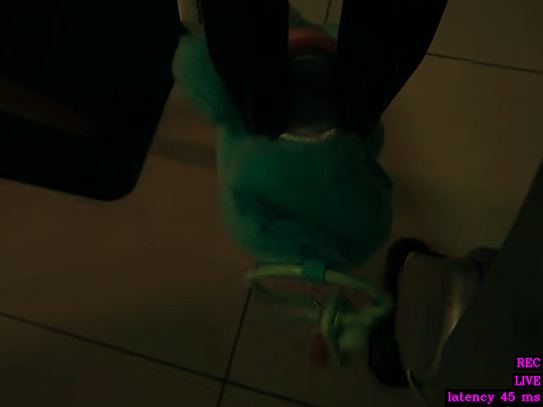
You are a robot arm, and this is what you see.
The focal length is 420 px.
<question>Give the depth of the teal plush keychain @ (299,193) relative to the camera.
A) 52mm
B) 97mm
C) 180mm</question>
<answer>B</answer>
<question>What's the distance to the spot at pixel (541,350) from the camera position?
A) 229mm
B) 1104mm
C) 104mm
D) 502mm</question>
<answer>C</answer>
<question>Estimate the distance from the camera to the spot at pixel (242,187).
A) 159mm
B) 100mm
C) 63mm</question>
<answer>B</answer>
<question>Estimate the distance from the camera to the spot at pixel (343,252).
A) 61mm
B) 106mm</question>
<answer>B</answer>
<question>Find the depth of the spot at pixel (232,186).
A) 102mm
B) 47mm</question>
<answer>A</answer>
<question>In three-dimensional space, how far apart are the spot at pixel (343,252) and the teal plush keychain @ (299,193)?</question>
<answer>21mm</answer>
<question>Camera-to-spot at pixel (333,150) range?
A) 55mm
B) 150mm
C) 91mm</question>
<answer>C</answer>
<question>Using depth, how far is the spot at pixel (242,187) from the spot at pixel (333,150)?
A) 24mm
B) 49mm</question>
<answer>A</answer>
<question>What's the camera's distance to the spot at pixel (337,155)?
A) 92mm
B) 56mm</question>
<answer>A</answer>
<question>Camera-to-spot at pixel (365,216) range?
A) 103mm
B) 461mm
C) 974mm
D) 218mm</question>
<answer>A</answer>
